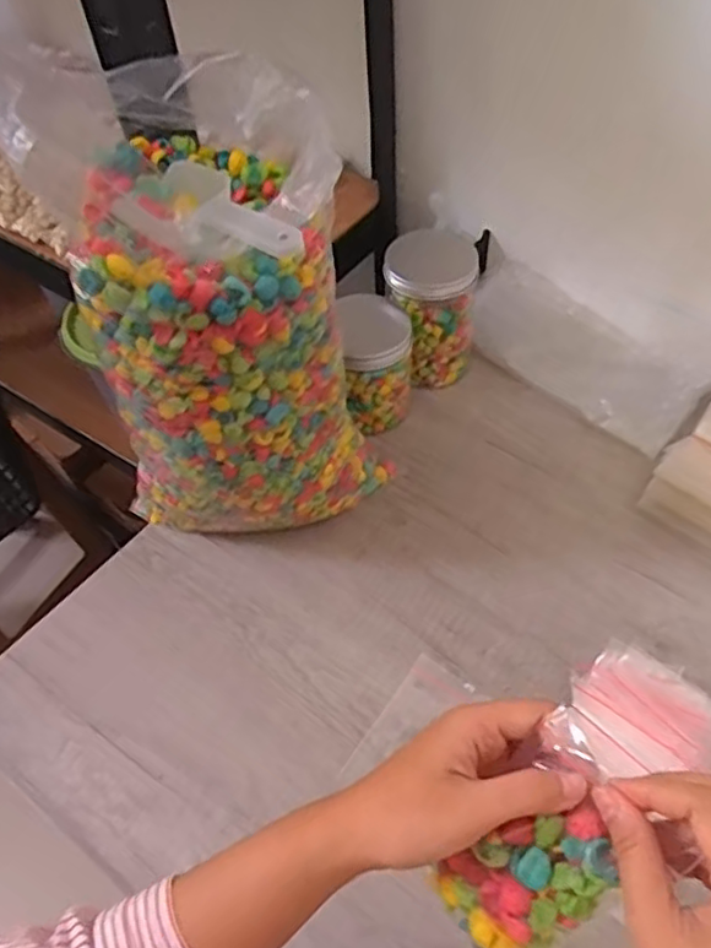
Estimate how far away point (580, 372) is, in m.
0.73
